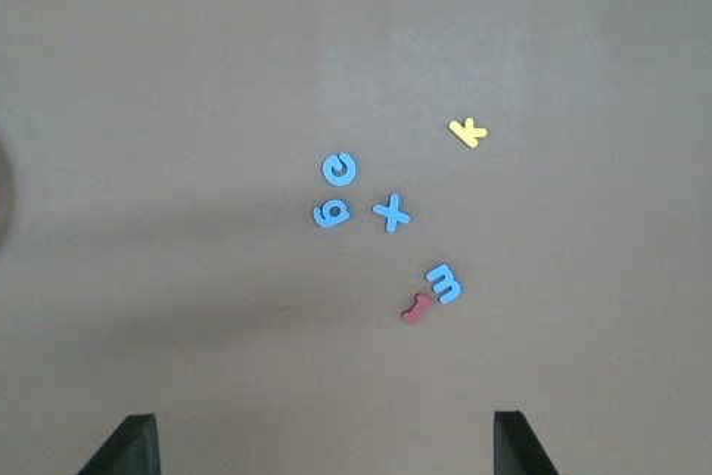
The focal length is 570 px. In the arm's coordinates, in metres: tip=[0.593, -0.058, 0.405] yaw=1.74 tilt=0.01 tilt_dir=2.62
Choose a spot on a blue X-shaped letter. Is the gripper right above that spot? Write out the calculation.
Blue X-shaped letter: at (392, 211)
Going straight down, the gripper lands at: (347, 228)
Error right in the picture: about 0.045 m
Error up in the picture: about 0.017 m
Picture right, in the arm's axes = (cos(yaw), sin(yaw)) = (cos(1.74), sin(1.74)) = (-0.168, 0.986)
Picture up, in the arm's axes = (-sin(yaw), cos(yaw)) = (-0.986, -0.168)
Move = error right * picture right + error up * picture up = 0.045 * (-0.168, 0.986) + 0.017 * (-0.986, -0.168) = (-0.024, 0.042) m
Target = tip + move = (0.593, -0.058) + (-0.024, 0.042) = (0.569, -0.016) m
Length of the move = sqrt((-0.024)^2 + 0.042^2) = 0.048 m
Lined up (within 0.02 m)? 0.048 >= 0.02, so no
